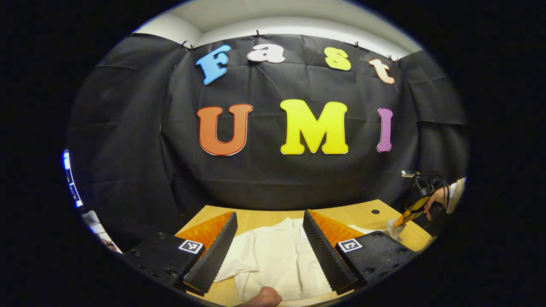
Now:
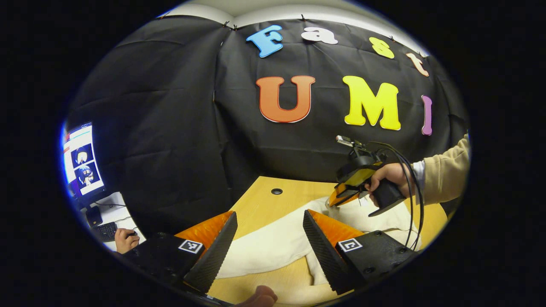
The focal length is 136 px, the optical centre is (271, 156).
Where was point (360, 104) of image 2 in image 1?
[298, 131]
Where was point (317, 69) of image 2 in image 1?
[256, 95]
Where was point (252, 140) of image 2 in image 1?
[194, 172]
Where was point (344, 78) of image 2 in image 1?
[283, 103]
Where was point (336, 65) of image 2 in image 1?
[276, 88]
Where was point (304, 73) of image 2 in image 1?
[243, 100]
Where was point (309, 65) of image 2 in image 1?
[248, 91]
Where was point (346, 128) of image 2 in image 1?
[283, 158]
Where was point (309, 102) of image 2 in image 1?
[244, 134]
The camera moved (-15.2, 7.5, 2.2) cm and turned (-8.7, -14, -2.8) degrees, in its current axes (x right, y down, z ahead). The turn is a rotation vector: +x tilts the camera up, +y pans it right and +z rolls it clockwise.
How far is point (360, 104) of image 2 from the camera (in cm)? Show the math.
In image 1: (298, 131)
Lens distortion: too large to triangulate
Depth ~ 51.2 cm
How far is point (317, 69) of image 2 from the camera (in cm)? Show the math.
In image 1: (256, 95)
Lens distortion: too large to triangulate
Depth ~ 54.4 cm
